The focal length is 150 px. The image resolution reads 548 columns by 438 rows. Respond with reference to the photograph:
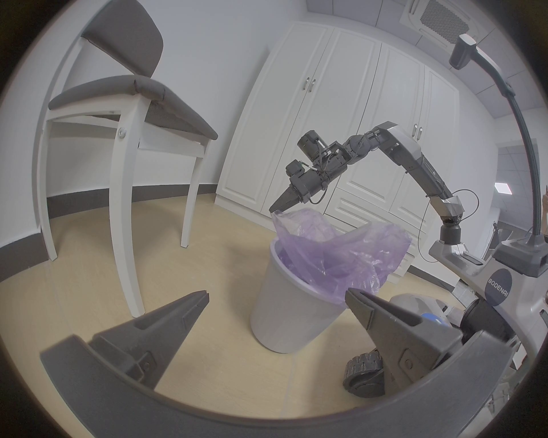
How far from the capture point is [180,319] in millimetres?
61

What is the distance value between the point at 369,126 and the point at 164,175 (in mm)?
1344

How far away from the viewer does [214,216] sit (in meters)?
0.915

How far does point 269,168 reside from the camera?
37.85 inches

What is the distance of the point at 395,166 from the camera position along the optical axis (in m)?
0.750

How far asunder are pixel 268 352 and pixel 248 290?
0.214m

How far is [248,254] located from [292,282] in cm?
48.2

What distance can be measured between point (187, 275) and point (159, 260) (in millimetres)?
117

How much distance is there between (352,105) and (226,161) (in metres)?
0.958

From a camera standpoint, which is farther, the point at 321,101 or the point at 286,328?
the point at 321,101

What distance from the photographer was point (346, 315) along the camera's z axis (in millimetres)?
482

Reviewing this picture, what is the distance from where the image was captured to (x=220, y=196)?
111.0cm

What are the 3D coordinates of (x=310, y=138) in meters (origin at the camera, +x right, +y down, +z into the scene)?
(0.086, -0.186, 0.307)

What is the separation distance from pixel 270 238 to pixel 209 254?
0.441 metres

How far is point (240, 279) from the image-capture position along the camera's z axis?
0.502 meters

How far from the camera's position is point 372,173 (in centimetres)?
80.4

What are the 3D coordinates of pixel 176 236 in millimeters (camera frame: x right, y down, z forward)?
(-420, 74, 571)

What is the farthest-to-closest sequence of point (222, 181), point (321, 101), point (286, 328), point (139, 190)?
point (222, 181)
point (321, 101)
point (139, 190)
point (286, 328)

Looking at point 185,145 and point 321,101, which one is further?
point 321,101

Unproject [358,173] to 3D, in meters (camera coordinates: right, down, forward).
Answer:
(0.533, -0.291, 0.828)

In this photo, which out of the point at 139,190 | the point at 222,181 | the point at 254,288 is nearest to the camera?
the point at 254,288

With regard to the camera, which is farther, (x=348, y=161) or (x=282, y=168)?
(x=282, y=168)

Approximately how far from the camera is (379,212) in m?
0.833
